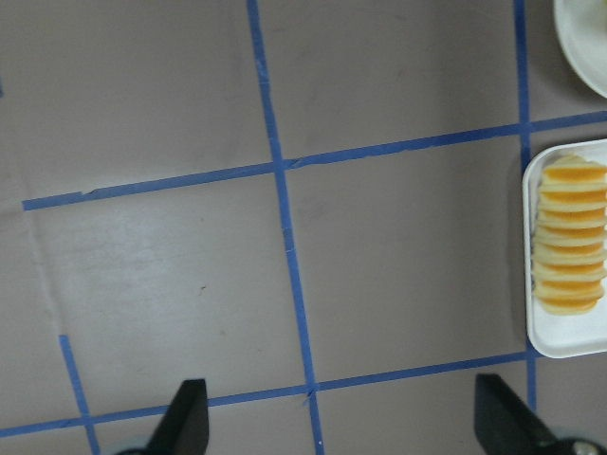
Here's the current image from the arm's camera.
**Question:** At what distance from the camera does pixel 102,344 appear?
**Answer:** approx. 45.9 cm

**Question:** Distance, pixel 49,293 to pixel 307,223?
**Answer:** approx. 27.0 cm

**Question:** If I'm looking through this camera, how far away is pixel 317,418?
**Answer:** approx. 48.3 cm

**Question:** Report the point-to-point distance between pixel 300,207 and pixel 102,344.
**Answer:** approx. 25.1 cm

**Question:** Find the distance between pixel 49,293 and the camera.
**Answer:** approx. 44.5 cm

**Question:** Guess how far pixel 300,207 is from the lens.
**Answer:** approx. 43.2 cm

**Question:** Along the viewing direction, how far away is pixel 20,324?
**Answer:** approx. 45.2 cm

